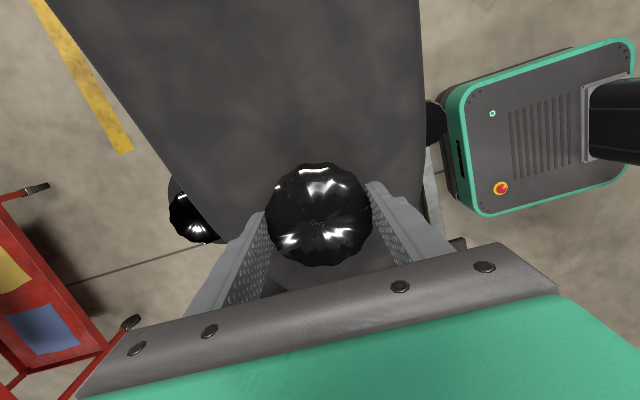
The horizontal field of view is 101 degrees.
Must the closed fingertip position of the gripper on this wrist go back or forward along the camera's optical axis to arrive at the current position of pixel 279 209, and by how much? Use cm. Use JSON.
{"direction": "back", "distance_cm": 2.0}

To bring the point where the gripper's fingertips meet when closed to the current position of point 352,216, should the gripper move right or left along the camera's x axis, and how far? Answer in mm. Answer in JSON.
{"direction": "right", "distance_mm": 21}

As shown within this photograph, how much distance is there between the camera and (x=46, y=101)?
1062mm

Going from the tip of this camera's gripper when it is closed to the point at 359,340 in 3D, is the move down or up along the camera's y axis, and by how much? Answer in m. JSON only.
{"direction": "down", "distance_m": 0.020}

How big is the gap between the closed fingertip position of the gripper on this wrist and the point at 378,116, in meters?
0.081

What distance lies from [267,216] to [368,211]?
0.213 feet

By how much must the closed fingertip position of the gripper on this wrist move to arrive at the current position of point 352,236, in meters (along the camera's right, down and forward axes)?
(0.022, 0.015, -0.013)

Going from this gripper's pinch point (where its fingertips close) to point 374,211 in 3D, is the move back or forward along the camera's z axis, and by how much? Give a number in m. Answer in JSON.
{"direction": "back", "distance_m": 0.030}

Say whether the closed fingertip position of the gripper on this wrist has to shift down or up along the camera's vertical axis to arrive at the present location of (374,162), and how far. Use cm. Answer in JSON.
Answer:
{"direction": "up", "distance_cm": 3.8}

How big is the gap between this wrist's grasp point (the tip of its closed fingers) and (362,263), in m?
0.075

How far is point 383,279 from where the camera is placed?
2.74 inches

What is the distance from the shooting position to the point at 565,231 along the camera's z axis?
124.5 cm

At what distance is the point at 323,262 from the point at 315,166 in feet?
0.215

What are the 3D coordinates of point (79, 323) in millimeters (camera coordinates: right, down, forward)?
(-1073, 551, 1180)

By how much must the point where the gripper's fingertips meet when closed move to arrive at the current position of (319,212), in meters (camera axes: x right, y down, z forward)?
(0.000, -0.001, -0.020)

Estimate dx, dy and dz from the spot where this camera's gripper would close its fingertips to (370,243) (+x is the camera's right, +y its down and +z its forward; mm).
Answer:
(44, 28, 40)

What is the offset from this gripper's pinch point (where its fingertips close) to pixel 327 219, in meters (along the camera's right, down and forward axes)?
(0.006, 0.003, -0.018)

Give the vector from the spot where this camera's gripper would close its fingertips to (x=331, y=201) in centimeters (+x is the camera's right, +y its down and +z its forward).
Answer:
(0.8, -0.8, -2.1)

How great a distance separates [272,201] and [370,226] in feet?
0.216

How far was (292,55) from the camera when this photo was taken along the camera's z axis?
16.6 centimetres
